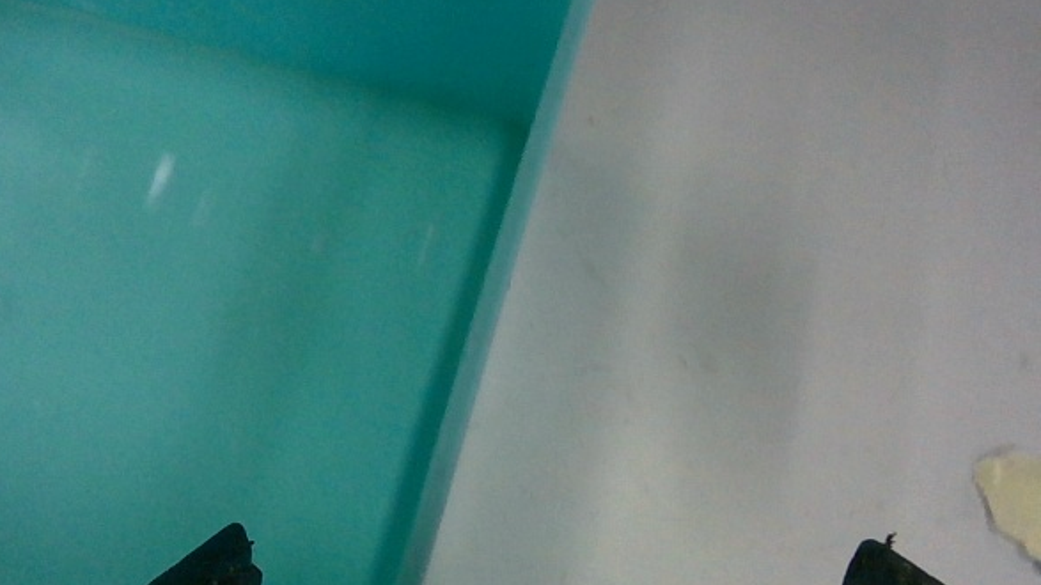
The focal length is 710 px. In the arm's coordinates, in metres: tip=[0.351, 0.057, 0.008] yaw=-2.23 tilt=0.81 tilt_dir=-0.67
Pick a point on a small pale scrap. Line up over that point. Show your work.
Small pale scrap: at (1008, 477)
Going straight down, the gripper lands at: (516, 574)
Gap right in the image ≈ 0.149 m
Gap up in the image ≈ 0.030 m
Image right, in the arm's axes = (cos(yaw), sin(yaw)) = (cos(-2.23), sin(-2.23)) = (-0.612, -0.790)
Image up, in the arm's axes = (-sin(yaw), cos(yaw)) = (0.790, -0.612)
Move = gap right × image right + gap up × image up = 0.149 × (-0.612, -0.790) + 0.030 × (0.790, -0.612) = (-0.067, -0.136) m
Goal = tip + move = (0.351, 0.057) + (-0.067, -0.136) = (0.284, -0.079) m
Length of the move = √((-0.067)² + (-0.136)²) = 0.152 m
Lined up before moving (within 0.02 m)? 0.152 ≥ 0.02, so no
